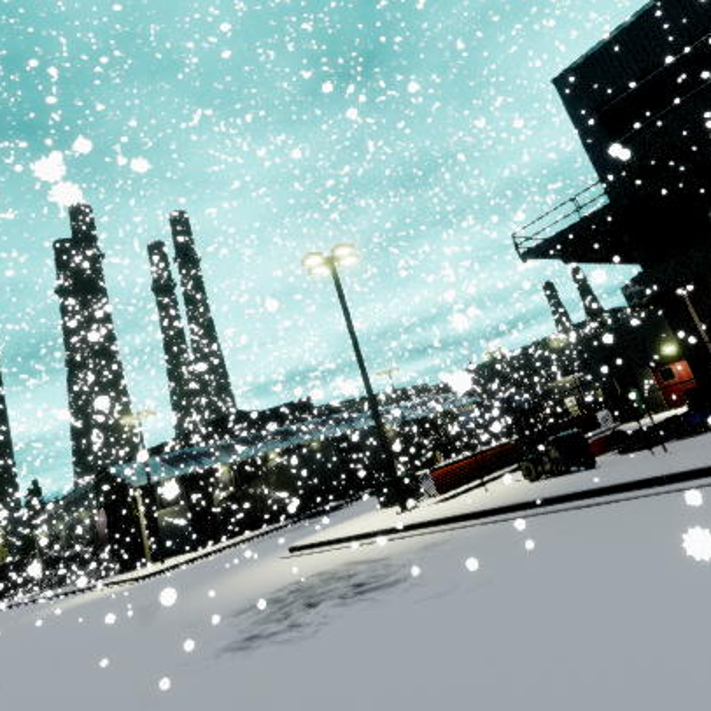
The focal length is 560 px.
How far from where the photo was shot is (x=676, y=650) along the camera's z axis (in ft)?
15.5

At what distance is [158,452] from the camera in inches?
1984

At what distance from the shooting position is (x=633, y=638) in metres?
5.23

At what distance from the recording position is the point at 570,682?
488 centimetres

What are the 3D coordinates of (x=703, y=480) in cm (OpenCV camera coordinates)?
(628, 218, 1017)

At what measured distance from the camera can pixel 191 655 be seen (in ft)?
35.5

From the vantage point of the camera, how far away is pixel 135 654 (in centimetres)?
1281

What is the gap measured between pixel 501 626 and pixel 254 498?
41.5 metres

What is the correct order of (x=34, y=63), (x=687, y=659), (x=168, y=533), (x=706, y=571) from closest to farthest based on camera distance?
(x=687, y=659) < (x=706, y=571) < (x=34, y=63) < (x=168, y=533)

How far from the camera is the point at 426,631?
7520 millimetres

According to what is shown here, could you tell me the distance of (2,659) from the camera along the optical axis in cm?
1971

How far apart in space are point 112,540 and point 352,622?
43.1 meters

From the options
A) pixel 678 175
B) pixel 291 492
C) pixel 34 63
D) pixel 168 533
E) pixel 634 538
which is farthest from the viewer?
pixel 168 533

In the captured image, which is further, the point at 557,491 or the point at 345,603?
the point at 557,491

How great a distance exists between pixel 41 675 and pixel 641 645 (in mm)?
13977

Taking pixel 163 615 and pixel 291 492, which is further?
pixel 291 492

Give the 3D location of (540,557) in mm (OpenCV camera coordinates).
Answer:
(2909, 3066, 9125)

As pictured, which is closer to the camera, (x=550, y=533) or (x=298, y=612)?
(x=550, y=533)

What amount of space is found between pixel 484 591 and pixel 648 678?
404 cm

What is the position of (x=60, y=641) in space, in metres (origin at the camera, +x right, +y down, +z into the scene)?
(-8.97, 8.55, 19.20)

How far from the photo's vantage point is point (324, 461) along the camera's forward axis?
41.0 m

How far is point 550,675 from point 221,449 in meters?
48.1

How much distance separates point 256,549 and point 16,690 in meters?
17.2
